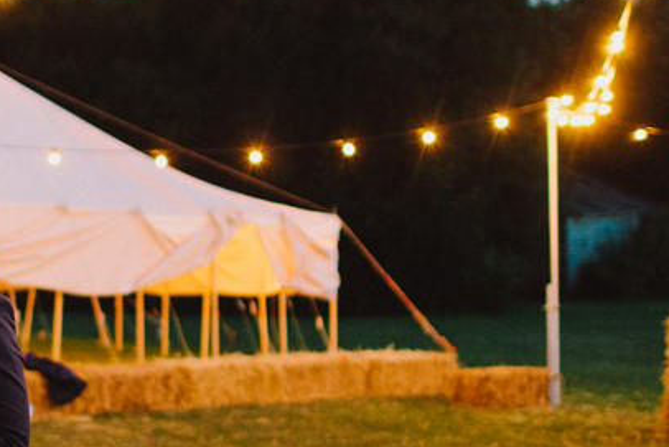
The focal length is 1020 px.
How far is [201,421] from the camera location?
889cm

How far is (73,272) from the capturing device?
10.1 meters

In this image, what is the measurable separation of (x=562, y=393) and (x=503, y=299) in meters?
12.7

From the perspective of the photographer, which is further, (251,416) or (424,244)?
(424,244)

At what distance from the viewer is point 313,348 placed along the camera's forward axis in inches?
675

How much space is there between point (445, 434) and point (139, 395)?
111 inches

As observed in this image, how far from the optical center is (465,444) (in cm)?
803

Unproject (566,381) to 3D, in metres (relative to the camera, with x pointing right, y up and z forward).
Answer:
(2.58, -1.77, 11.97)

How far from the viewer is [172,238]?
10.6m

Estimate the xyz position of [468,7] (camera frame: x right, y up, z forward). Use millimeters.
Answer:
(3200, 5214, 25034)

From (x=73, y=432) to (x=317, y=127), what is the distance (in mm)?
17308

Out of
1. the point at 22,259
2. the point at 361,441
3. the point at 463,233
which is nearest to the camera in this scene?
the point at 361,441

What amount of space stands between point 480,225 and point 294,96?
213 inches

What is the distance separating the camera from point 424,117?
24263 mm

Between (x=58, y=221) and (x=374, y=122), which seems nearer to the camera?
(x=58, y=221)

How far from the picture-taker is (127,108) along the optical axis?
78.9 feet

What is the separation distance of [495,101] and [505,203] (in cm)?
248

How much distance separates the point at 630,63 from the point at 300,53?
9.62 m

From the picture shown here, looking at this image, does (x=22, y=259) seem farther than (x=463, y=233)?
No

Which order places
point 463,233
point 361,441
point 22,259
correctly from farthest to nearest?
point 463,233 → point 22,259 → point 361,441

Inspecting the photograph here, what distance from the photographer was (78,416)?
8845mm

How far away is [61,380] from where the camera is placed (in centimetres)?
842

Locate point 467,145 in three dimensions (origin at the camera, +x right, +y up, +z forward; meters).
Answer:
(3.06, 1.82, 24.37)
